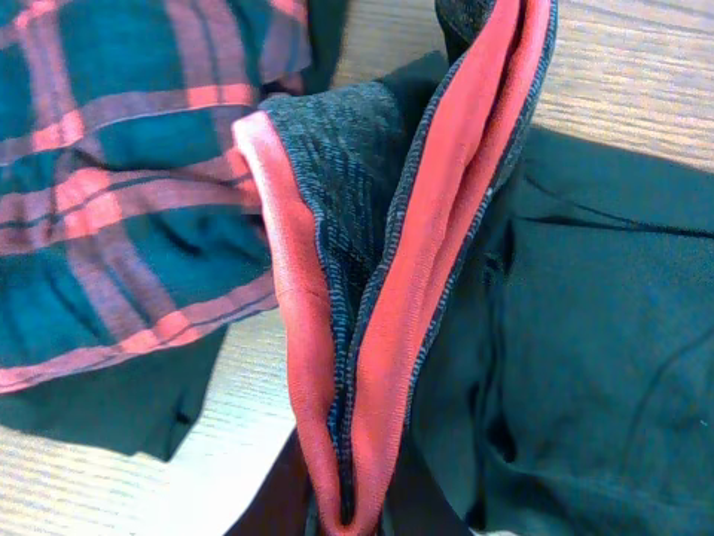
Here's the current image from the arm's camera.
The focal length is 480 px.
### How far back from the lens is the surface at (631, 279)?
around 26.9 cm

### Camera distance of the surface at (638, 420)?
around 25.8 cm

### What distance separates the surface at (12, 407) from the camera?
around 23.2 cm

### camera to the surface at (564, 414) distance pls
around 25.7 cm

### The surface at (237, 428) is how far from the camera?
around 26.9 cm

